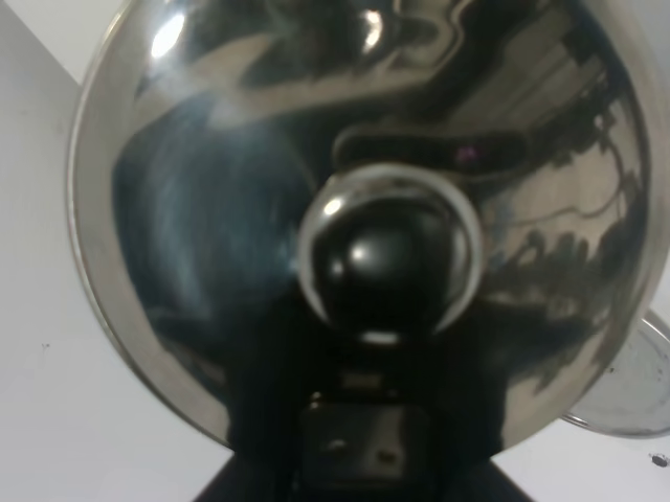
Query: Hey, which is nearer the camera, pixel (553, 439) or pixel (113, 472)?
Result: Pixel (553, 439)
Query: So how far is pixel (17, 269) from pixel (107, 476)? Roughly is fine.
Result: 0.16 m
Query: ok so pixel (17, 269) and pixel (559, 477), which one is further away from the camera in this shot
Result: Pixel (17, 269)
